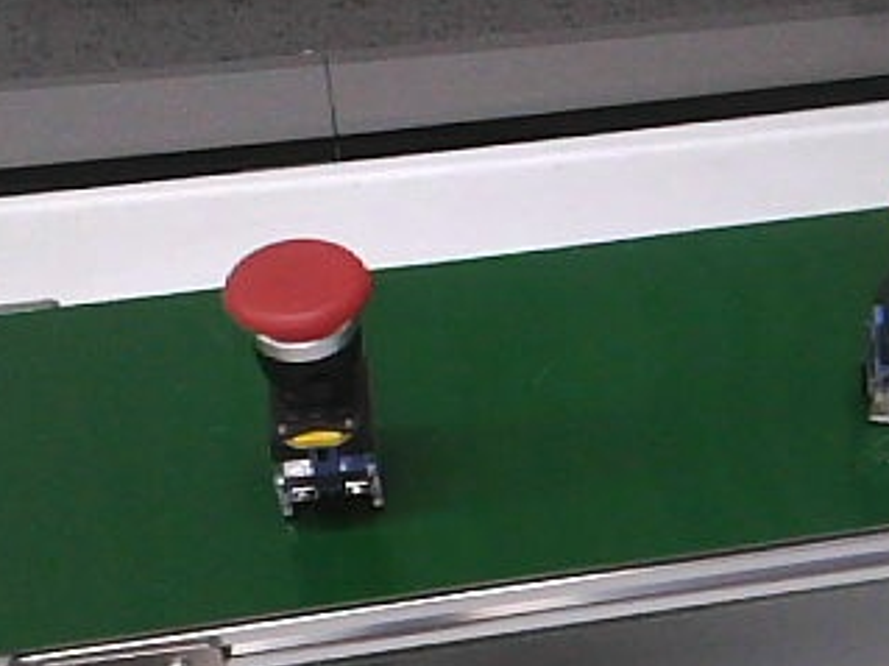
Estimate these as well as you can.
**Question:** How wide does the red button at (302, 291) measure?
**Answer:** 3.6cm

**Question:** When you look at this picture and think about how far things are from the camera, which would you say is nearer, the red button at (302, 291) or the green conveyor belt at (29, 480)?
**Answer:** the red button

